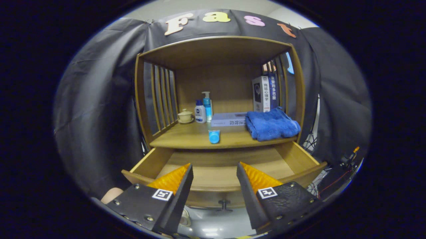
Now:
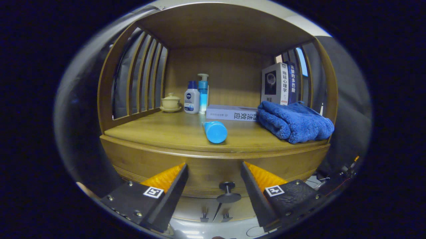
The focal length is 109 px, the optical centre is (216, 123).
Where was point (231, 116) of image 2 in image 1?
[228, 123]
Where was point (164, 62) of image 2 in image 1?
[173, 84]
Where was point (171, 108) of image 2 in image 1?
[186, 121]
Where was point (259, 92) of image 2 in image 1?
[251, 98]
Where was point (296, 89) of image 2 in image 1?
[276, 96]
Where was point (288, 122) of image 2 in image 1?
[255, 128]
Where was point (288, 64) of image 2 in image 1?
[269, 76]
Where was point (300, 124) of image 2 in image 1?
[263, 130]
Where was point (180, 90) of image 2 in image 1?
[191, 105]
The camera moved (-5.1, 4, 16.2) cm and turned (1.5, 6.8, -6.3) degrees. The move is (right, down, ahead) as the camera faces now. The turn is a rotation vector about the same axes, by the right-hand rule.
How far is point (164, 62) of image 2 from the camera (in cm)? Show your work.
In image 1: (173, 84)
Lens distortion: too large to triangulate
Estimated depth ≈ 38.7 cm
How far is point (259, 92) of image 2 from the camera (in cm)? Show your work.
In image 1: (251, 98)
Lens distortion: too large to triangulate
Estimated depth ≈ 46.5 cm
